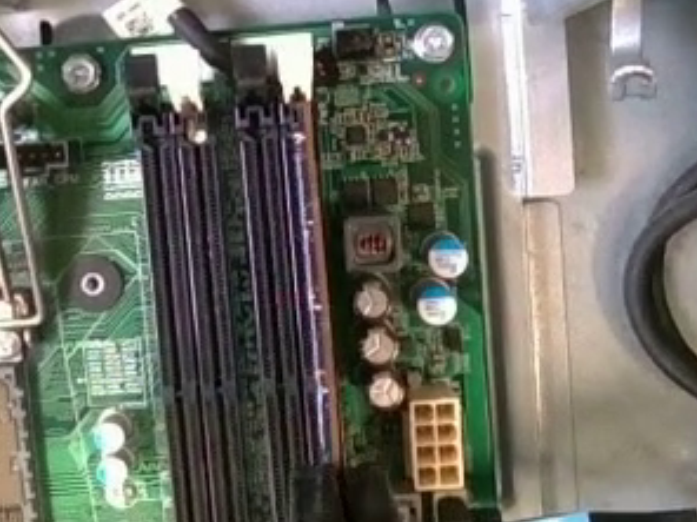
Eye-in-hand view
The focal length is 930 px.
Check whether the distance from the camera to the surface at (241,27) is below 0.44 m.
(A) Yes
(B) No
A
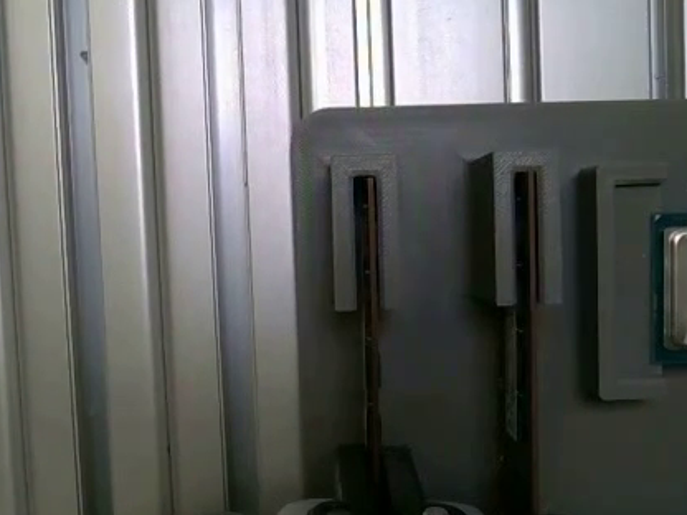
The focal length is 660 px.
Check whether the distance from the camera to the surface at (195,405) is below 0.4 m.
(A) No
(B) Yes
B
